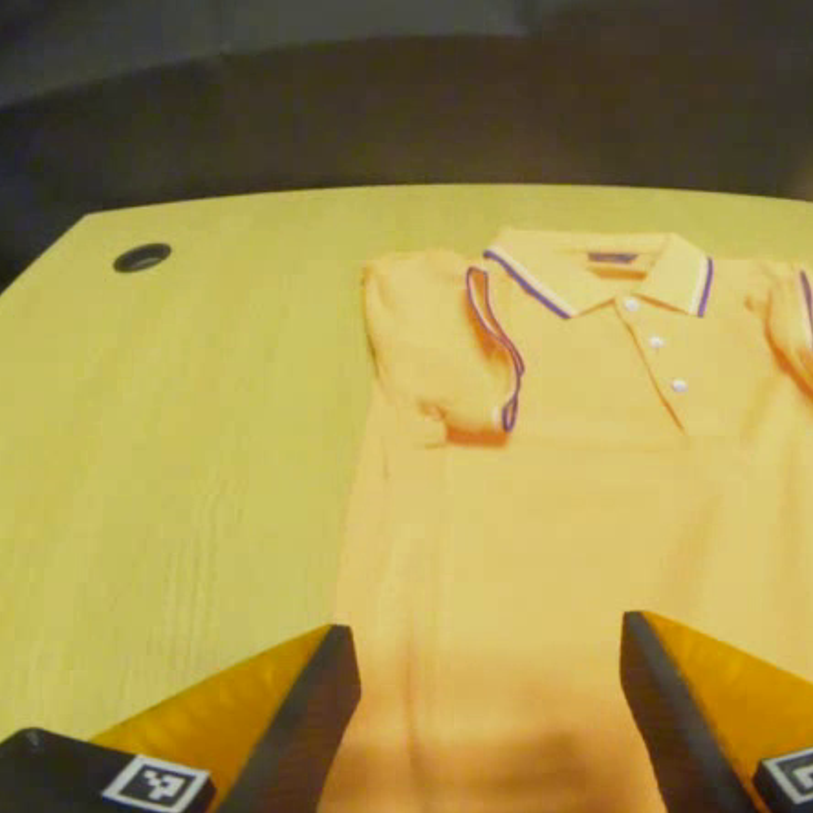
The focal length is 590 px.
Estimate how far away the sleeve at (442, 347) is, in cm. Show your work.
Real size ≈ 8.2 cm
Edge pixels: (372, 354), (512, 341)
Apparent size = √((512 - 372)² + (354 - 341)²) = 141 px
Depth = focal length × real size / apparent size = 590 × 8.2 / 141 = 34.3 cm
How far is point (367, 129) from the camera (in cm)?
54.0
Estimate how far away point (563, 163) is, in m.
0.583
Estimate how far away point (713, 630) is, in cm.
20.1
